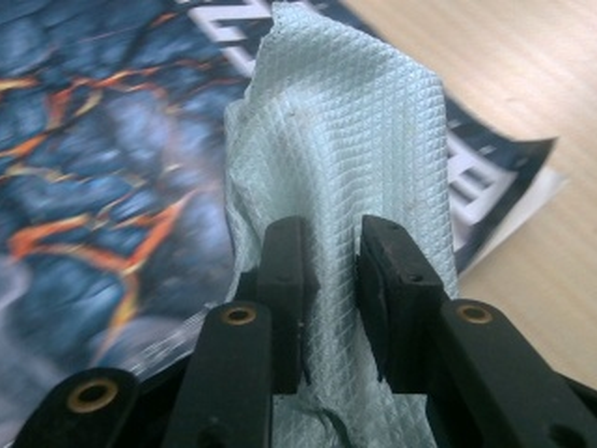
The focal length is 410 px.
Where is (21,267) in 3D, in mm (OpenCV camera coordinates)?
(-75, 12, 108)

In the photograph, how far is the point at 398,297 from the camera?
0.228 ft

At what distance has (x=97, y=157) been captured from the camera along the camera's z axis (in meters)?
0.12

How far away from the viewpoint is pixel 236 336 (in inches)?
2.40

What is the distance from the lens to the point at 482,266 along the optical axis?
0.13 m

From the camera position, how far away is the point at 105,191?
0.12 meters

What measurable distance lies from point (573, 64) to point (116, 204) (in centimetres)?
19.9

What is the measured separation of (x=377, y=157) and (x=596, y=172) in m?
0.11

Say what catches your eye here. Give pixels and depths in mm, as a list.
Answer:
- pale blue waffle-textured cloth (338, 168): 99 mm
- desk (588, 140): 163 mm
- magazine (40, 168): 119 mm

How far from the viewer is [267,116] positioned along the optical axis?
105 mm

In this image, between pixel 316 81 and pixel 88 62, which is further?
pixel 88 62

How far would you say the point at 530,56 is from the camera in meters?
0.18

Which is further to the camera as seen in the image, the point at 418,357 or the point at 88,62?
the point at 88,62

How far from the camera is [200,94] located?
0.449 feet

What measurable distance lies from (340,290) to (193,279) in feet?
0.15

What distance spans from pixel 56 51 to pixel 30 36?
12 mm

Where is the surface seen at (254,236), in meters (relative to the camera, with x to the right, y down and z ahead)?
(-0.011, 0.003, 0.100)
